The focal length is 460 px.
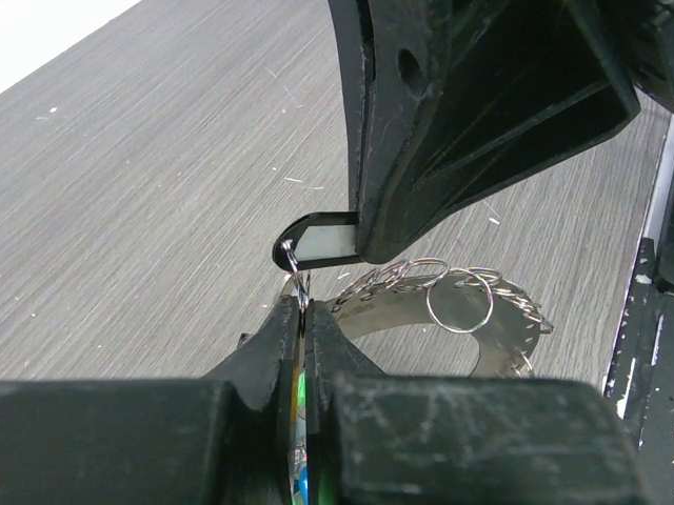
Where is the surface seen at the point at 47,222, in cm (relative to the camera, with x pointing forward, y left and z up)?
(39.6, 26.4, 2.7)

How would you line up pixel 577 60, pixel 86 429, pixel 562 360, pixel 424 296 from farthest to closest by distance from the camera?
pixel 562 360, pixel 424 296, pixel 577 60, pixel 86 429

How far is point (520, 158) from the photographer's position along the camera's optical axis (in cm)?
12.2

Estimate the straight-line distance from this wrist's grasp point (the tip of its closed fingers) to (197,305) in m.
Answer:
0.203

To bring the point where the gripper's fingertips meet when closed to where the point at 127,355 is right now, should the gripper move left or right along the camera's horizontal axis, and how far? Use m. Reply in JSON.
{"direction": "left", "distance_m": 0.134}

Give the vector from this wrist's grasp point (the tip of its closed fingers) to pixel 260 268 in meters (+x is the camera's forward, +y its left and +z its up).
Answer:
(0.197, 0.047, 0.006)

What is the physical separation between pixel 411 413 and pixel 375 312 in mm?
149

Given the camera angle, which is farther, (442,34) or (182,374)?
(182,374)

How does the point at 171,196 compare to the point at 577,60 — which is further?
the point at 171,196

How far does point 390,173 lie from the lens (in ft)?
0.348

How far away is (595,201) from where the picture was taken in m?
0.362

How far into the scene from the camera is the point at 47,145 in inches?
18.43

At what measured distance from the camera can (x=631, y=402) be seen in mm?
268

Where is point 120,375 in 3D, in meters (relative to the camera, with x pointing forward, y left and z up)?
(0.299, 0.147, -0.084)

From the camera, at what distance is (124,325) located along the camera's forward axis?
32.3cm

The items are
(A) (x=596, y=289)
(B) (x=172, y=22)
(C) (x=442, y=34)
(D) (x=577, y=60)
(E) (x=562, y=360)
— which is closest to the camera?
(C) (x=442, y=34)

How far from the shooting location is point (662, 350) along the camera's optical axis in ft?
0.937

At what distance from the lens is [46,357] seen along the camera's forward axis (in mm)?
311

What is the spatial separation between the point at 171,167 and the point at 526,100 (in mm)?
386

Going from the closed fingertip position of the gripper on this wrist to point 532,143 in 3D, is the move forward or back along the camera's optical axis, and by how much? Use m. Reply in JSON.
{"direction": "back", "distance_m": 0.031}

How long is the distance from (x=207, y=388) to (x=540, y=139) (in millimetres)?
109

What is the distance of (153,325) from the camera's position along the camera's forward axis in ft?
1.055

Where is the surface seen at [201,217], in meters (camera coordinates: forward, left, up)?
(0.384, 0.117, 0.030)

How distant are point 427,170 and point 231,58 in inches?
19.86

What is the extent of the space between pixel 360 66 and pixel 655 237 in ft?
1.071

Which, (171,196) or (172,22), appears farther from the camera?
(172,22)

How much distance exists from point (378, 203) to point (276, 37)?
1.722 feet
